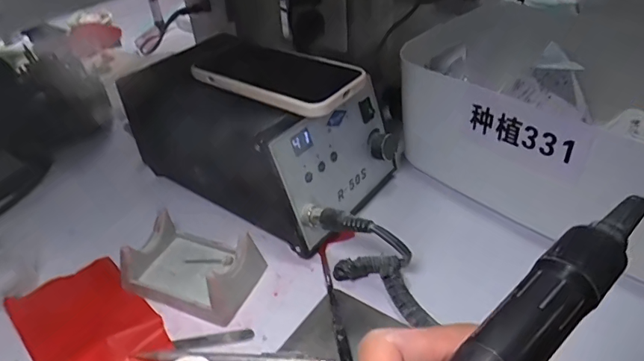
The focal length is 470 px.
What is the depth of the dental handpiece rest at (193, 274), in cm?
37.0
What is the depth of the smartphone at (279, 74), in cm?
40.6
